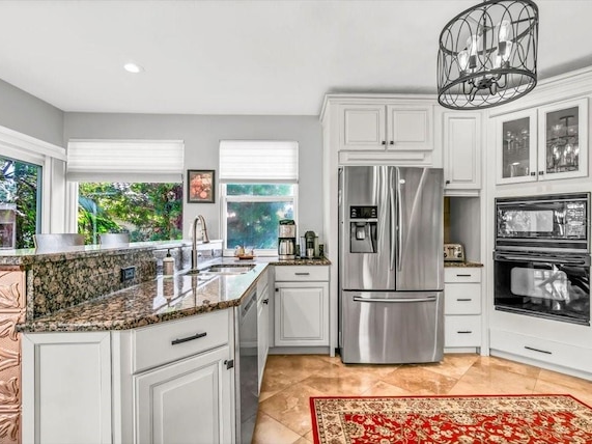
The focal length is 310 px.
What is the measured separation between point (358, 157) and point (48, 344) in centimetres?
254

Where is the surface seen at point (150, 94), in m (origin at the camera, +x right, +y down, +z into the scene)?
(-1.42, -1.24, 3.10)

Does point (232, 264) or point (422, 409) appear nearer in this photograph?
point (422, 409)

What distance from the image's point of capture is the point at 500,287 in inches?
109

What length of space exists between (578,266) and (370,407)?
194cm

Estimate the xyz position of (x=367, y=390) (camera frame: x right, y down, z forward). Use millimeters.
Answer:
(529, 1239, 2305)

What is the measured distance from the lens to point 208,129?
11.9 feet

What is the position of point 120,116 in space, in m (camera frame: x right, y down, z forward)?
(-1.97, -1.19, 3.59)

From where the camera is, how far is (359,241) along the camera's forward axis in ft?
9.02

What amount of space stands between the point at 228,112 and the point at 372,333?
2733 mm

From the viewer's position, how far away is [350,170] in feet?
8.89

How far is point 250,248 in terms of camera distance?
3671 millimetres

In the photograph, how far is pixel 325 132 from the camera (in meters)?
3.39

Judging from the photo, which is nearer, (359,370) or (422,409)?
(422,409)

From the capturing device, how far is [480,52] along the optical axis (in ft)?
4.68

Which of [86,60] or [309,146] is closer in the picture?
[86,60]

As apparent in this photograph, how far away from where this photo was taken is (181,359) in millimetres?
1198

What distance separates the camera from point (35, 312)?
3.56 feet

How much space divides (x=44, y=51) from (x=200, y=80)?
3.64 feet

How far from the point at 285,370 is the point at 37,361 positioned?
75.2 inches

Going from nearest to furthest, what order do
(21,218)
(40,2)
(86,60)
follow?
(40,2) < (86,60) < (21,218)

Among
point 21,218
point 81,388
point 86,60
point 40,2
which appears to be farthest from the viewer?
point 21,218

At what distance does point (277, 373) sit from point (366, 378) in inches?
28.2
